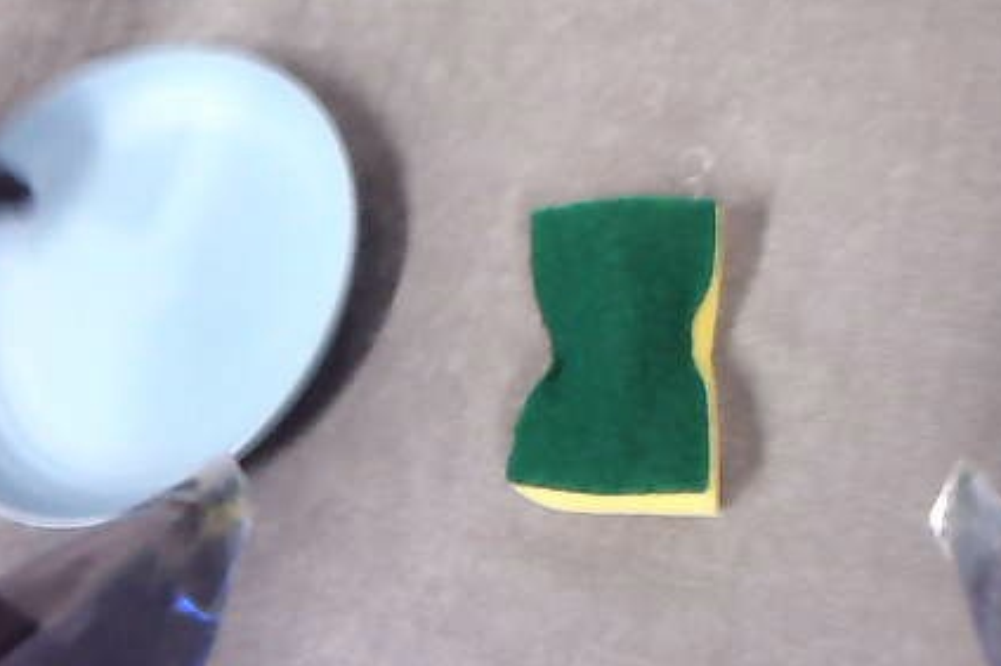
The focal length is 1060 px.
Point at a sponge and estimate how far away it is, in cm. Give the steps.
Pixel: (619, 353)
Edges: (613, 513), (617, 196)
Span in the image = √((617 - 613)² + (513 - 196)²) = 317 px
Real span ≈ 10.5 cm
Depth = focal length × real span / span in the image = 1060 × 10.5 / 317 = 35.1 cm
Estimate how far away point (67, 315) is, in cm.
45.5
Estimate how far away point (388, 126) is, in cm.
44.9
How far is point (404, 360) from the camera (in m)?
0.405
